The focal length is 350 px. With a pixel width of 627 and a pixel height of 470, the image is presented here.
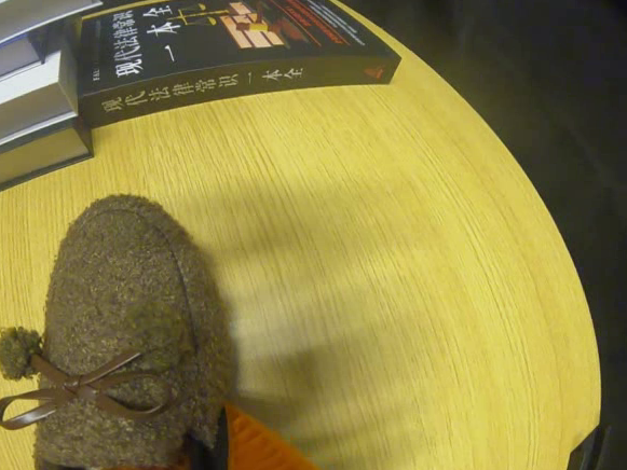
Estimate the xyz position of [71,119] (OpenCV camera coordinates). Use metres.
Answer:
(-0.154, -0.098, 0.188)

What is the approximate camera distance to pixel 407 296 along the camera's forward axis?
21.5 centimetres

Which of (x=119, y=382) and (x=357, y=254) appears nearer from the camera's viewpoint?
(x=119, y=382)

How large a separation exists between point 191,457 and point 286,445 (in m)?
0.032

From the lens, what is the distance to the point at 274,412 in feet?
0.558

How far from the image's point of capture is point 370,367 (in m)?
0.191

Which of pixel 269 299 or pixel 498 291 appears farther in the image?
pixel 498 291

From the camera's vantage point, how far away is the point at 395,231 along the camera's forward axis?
234mm

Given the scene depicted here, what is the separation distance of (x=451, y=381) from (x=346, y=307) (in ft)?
0.294

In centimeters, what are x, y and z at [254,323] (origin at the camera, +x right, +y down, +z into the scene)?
(-3.2, 5.7, 19.1)

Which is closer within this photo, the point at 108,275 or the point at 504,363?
the point at 108,275

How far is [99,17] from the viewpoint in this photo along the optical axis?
0.264 metres

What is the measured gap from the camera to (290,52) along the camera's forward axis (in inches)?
10.03

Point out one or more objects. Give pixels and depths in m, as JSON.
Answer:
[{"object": "brown fuzzy shoe", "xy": [128, 303], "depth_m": 0.110}, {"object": "black book", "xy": [231, 47], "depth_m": 0.249}, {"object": "yellow wooden table", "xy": [397, 303], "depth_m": 0.212}]

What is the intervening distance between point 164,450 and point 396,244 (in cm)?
19.0

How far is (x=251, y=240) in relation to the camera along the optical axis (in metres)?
0.213

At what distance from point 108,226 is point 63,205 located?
112 millimetres

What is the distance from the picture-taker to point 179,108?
25.6 cm
